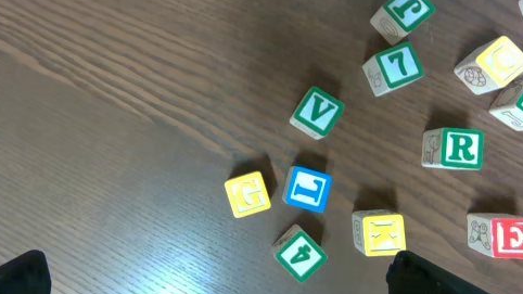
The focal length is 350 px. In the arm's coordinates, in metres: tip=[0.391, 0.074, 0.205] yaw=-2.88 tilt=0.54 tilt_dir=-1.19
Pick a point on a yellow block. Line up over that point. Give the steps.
Yellow block: at (245, 187)
Where the gripper would land: (229, 209)
Error right in the image ~ 0.012 m
Error up in the image ~ 0.018 m
Image right, in the arm's axes = (cos(yaw), sin(yaw)) = (cos(-2.88), sin(-2.88)) = (-0.966, -0.259)
Image up, in the arm's axes = (-sin(yaw), cos(yaw)) = (0.259, -0.966)
Move = error right * image right + error up * image up = 0.012 * (-0.966, -0.259) + 0.018 * (0.259, -0.966) = (-0.007, -0.020) m
Target = tip + move = (0.391, 0.074) + (-0.007, -0.020) = (0.384, 0.054) m
Distance to move = sqrt((-0.007)**2 + (-0.020)**2) = 0.021 m
Lined up before the move (within 0.02 m)? 0.021 >= 0.02, so no
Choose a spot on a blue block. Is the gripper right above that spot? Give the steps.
Blue block: at (307, 187)
Where the gripper would land: (229, 209)
Error right in the image ~ 0.060 m
Error up in the image ~ 0.018 m
Image right, in the arm's axes = (cos(yaw), sin(yaw)) = (cos(-2.88), sin(-2.88)) = (-0.966, -0.259)
Image up, in the arm's axes = (-sin(yaw), cos(yaw)) = (0.259, -0.966)
Move = error right * image right + error up * image up = 0.060 * (-0.966, -0.259) + 0.018 * (0.259, -0.966) = (-0.053, -0.033) m
Target = tip + move = (0.391, 0.074) + (-0.053, -0.033) = (0.338, 0.041) m
Distance to move = sqrt((-0.053)**2 + (-0.033)**2) = 0.062 m
Lined up (within 0.02 m)? 0.062 >= 0.02, so no
